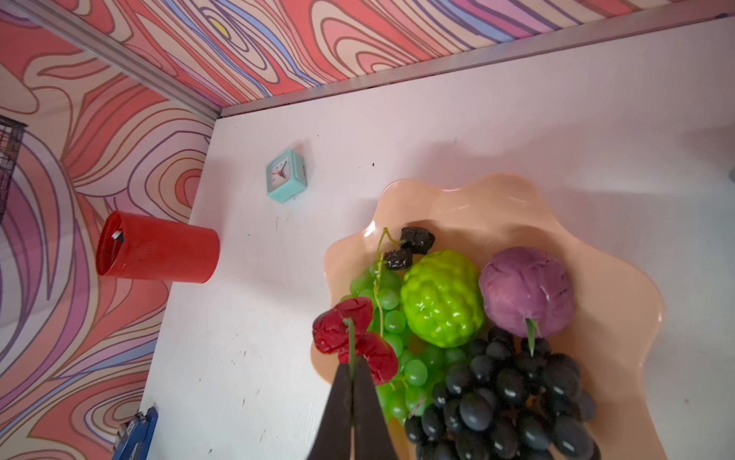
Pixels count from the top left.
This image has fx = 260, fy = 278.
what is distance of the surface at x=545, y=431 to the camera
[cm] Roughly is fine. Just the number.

14

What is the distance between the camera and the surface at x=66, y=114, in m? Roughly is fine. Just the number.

0.47

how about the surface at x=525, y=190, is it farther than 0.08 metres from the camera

yes

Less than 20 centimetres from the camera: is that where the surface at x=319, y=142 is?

no

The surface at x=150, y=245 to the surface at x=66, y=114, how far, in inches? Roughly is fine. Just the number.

12

